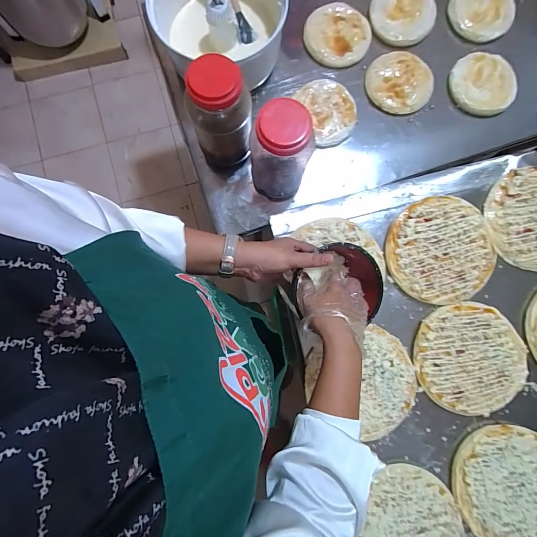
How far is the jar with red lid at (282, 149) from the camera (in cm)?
60.3
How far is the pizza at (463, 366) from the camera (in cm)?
59.0
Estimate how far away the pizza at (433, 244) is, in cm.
60.4
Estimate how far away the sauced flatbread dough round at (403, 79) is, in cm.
72.8
